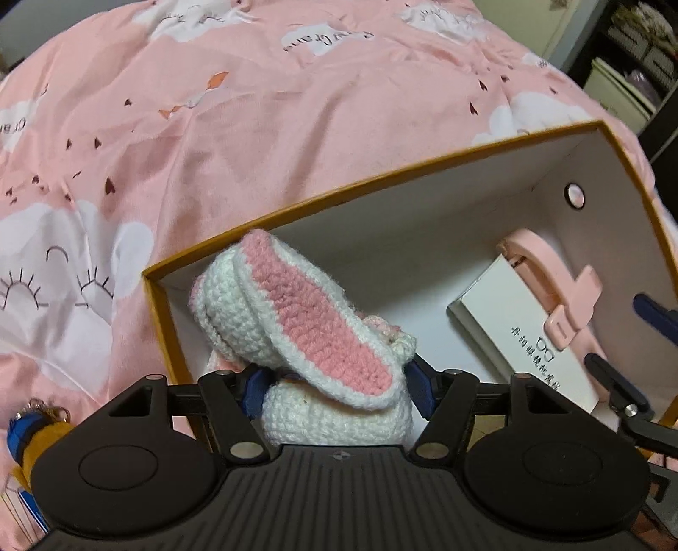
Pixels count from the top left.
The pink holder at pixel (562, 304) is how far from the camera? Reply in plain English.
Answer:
The distance from the camera to the pink holder at pixel (562, 304) is 7.7 inches.
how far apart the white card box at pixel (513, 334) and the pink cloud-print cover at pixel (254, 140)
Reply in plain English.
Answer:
Going straight from the white card box at pixel (513, 334) to the pink cloud-print cover at pixel (254, 140) covers 9.5 inches.
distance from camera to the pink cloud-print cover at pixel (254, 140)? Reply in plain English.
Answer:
The range from the camera to the pink cloud-print cover at pixel (254, 140) is 8.8 inches.
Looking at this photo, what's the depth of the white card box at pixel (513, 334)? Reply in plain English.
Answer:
In this image, the depth of the white card box at pixel (513, 334) is roughly 7.9 inches.
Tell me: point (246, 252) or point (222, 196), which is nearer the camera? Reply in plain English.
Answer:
Between point (246, 252) and point (222, 196), the one that comes first in depth is point (246, 252).
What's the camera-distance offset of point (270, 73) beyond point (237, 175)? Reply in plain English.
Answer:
The range offset of point (270, 73) beyond point (237, 175) is 4.8 inches.
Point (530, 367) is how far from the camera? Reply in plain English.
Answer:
The camera sees point (530, 367) at a depth of 7.7 inches.
